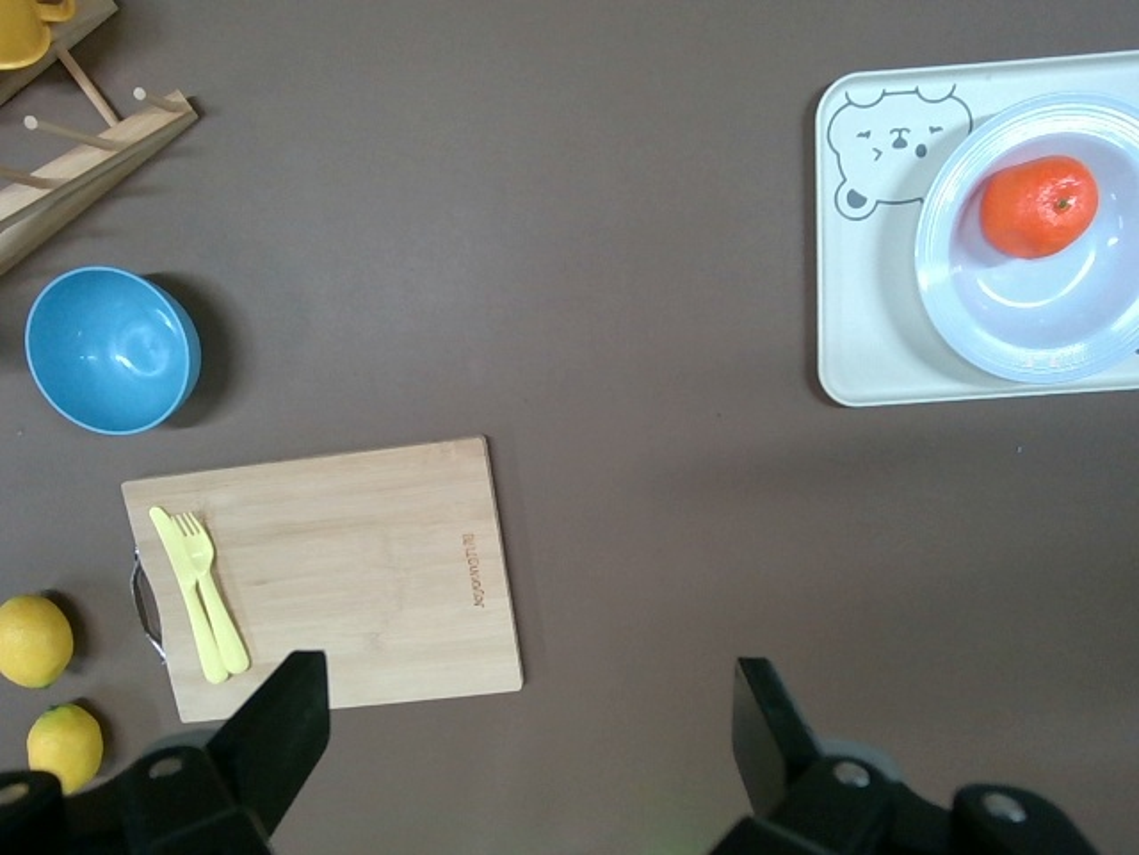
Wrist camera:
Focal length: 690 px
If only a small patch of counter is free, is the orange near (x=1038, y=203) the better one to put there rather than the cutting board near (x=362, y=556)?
yes
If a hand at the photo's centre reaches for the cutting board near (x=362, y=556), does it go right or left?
left
